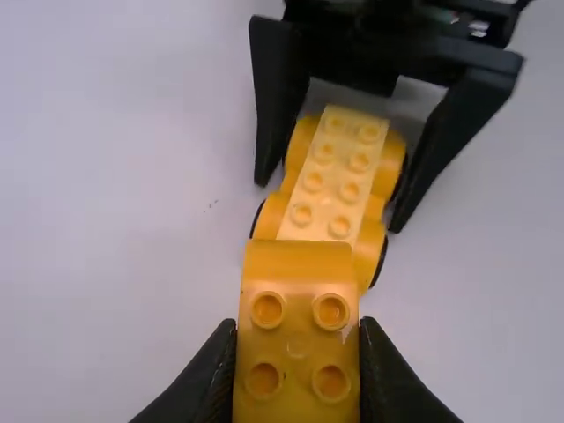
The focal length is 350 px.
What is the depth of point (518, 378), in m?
0.157
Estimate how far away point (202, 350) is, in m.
0.074
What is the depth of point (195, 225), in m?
0.187
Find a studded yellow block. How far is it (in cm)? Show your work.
Pixel: (296, 369)
Edge pixels: (238, 331), (358, 331)
Size in pixels = 358 − 238 = 120 px
Real size ≈ 3.0 cm
Depth = focal length × real size ÷ size in pixels = 350 × 3.0 ÷ 120 = 8.8 cm
